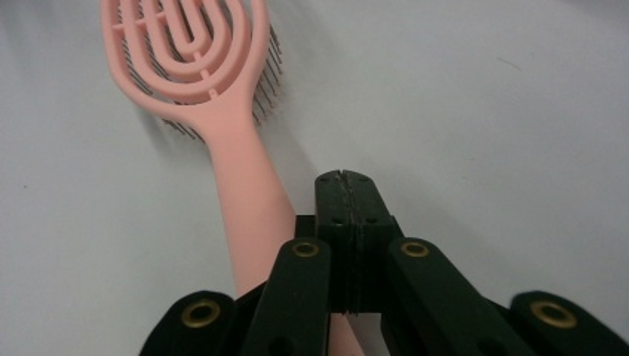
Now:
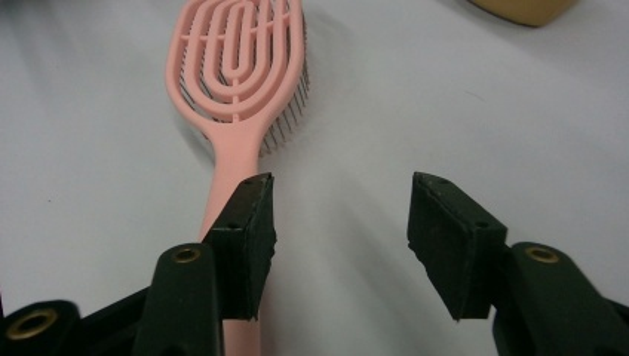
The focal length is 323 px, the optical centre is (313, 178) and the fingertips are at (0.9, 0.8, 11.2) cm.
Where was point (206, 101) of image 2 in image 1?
[171, 85]
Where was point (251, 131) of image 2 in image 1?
[236, 102]
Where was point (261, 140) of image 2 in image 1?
[251, 109]
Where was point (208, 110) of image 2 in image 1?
[176, 94]
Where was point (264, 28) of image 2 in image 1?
out of view
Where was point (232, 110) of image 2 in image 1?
[205, 86]
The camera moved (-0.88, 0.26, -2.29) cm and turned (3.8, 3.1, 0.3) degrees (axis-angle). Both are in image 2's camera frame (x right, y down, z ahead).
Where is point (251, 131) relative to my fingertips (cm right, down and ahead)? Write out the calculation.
In image 1: (236, 102)
Lens distortion: small
Corrected for the turn = (236, 102) rotated by (-3.8, -3.1, -0.3) degrees = (218, 124)
Disparity in x = 218 - 251 = -33 px
Pixels from centre = 218 - 313 = -95 px
Depth = (focal length * move right - pixels from centre * move ahead) / disparity = (323 * (-0.88) - (-95) * (-2.29)) / (-33) = (-284.24 - 217.55) / (-33) = -501.79 / (-33) = 15.2 cm
Right of the camera = (x - centre x) * depth / focal length = (251 - 313) * 15.2 / 323 = -2.9 cm
Down from the camera = (y - centre y) * depth / focal length = (131 - 178) * 15.2 / 323 = -2.2 cm
Offset = (right, down, depth) - fingertips = (-2.9, -2.2, 15.2) - (0.9, 0.8, 11.2) = (-3.8, -3.0, 4.0) cm
If I closed now, would that point be between the fingertips? no
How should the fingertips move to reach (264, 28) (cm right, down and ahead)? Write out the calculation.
In image 1: out of view, so can't triangulate
Depth ≈ 16.6 cm
Right of the camera = (x - centre x) * depth / focal length = (264 - 313) * 16.6 / 323 = -2.5 cm
Down from the camera = (y - centre y) * depth / focal length = (28 - 178) * 16.6 / 323 = -7.7 cm
Offset = (right, down, depth) - fingertips = (-2.5, -7.7, 16.6) - (0.9, 0.8, 11.2) = (-3.4, -8.5, 5.4) cm
If I closed now, would that point be between the fingertips? no
